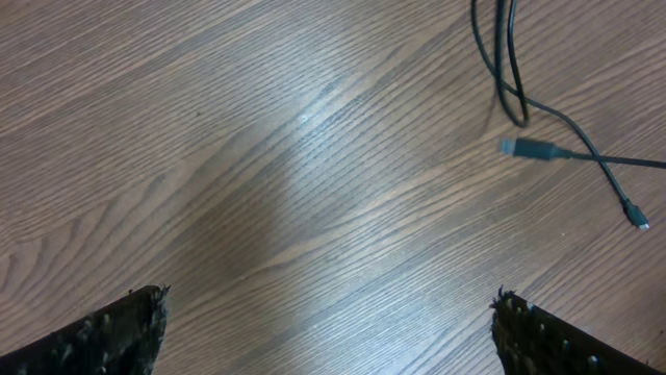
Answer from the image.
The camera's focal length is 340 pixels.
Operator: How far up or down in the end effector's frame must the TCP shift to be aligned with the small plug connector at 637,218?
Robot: 0.124 m down
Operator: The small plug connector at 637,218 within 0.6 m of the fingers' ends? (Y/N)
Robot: Y
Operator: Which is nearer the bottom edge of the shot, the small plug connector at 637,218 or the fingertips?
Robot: the fingertips
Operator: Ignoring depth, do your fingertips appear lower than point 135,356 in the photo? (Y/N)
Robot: N
